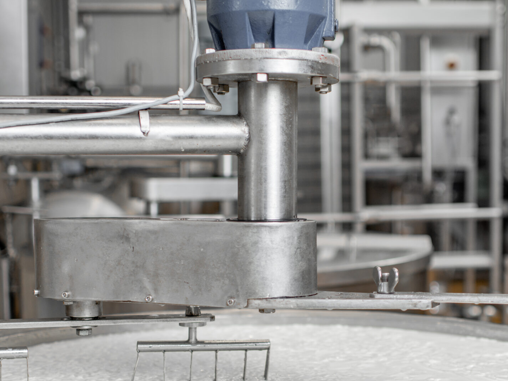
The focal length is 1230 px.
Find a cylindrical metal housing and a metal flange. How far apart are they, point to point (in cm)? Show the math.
Cylindrical metal housing: pixel (268, 150), depth ≈ 210.3 cm
Metal flange: pixel (268, 66), depth ≈ 203.9 cm
Offset in the image plane ≈ 13.3 cm
Depth offset = 210.3 - 203.9 = 6.4 cm
Total distance = √(offset in the image plane² + depth offset²) = √(13.3² + 6.4²) = 14.8 cm
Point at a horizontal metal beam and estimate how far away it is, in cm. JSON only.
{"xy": [412, 301], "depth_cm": 201.6}
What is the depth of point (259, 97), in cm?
209.1
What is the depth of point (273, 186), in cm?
210.0
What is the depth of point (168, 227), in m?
2.075
